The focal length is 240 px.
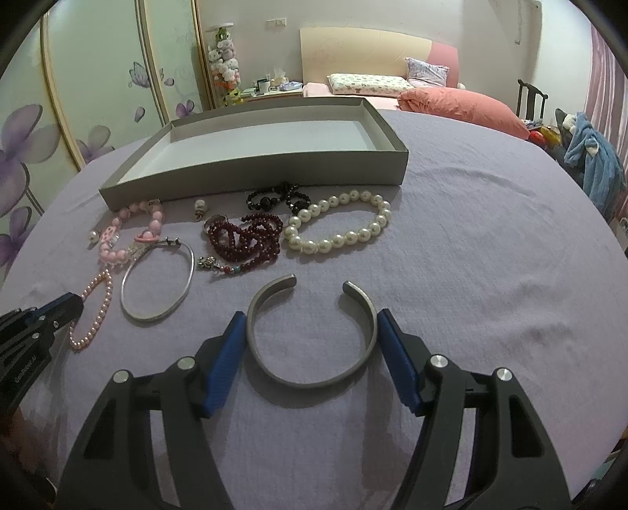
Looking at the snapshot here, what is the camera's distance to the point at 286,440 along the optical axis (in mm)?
85

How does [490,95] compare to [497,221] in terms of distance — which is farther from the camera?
[490,95]

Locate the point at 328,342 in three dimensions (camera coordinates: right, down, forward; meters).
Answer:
(0.008, 0.044, 0.117)

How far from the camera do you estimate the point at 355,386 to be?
10.1 centimetres

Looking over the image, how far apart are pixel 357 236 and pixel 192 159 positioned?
0.775 ft

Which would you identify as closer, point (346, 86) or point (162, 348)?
point (162, 348)

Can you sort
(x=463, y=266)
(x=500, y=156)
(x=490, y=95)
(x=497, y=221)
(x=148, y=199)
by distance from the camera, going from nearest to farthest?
1. (x=463, y=266)
2. (x=497, y=221)
3. (x=148, y=199)
4. (x=500, y=156)
5. (x=490, y=95)

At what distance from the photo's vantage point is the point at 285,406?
0.316ft

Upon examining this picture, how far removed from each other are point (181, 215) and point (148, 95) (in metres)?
1.480

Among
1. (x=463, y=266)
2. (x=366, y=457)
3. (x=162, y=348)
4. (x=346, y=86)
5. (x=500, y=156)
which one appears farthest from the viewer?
(x=346, y=86)

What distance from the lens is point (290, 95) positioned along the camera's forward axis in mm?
1569

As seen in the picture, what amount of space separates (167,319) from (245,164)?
12.9cm

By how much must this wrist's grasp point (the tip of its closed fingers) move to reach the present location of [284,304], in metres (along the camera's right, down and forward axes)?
(-0.017, -0.009, 0.003)

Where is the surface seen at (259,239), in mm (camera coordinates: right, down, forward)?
(-35, -10, 156)

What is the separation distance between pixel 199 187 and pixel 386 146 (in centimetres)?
18.9

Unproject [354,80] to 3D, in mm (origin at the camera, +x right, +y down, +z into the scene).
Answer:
(308, -1323, 1447)

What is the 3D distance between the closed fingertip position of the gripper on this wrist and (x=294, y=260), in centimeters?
4.2

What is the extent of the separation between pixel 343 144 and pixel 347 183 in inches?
3.39

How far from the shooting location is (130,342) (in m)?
0.114

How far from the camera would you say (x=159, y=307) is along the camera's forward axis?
131mm

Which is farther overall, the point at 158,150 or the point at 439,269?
the point at 158,150

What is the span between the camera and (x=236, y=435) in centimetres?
8.6

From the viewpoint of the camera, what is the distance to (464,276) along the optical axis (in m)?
0.136

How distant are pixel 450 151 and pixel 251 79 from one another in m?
2.135

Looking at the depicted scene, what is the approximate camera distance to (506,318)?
0.113m

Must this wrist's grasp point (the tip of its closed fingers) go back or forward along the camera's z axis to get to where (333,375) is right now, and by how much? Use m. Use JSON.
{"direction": "back", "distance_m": 0.024}

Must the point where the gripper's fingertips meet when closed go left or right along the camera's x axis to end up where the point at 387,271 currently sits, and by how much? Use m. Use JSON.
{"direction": "right", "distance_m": 0.044}
